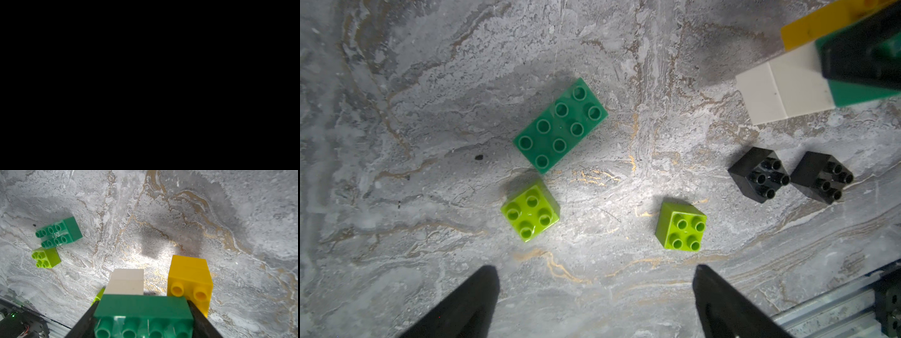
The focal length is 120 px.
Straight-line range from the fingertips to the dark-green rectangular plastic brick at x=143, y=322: 0.023 meters.
